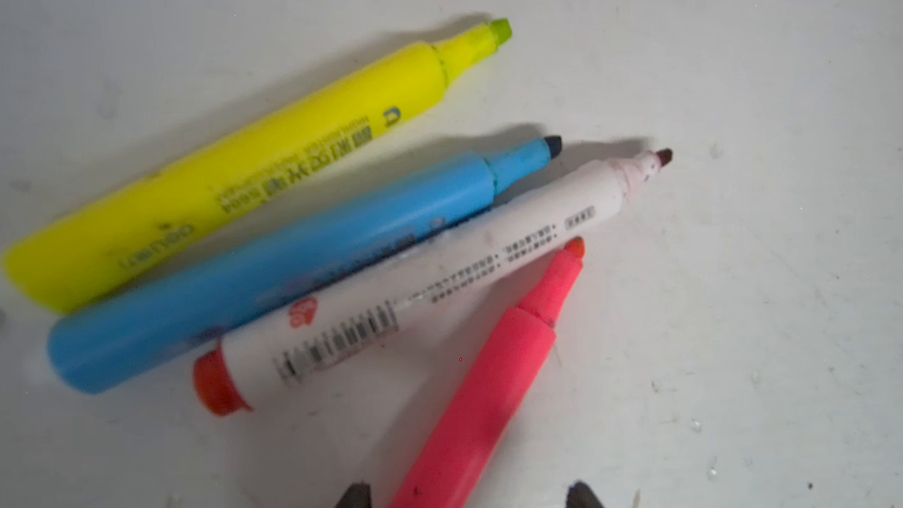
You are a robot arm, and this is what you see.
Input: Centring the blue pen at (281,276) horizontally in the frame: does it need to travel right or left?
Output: Right.
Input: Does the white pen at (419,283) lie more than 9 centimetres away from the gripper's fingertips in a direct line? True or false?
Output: False.
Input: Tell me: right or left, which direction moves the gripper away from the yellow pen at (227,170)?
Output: Right.
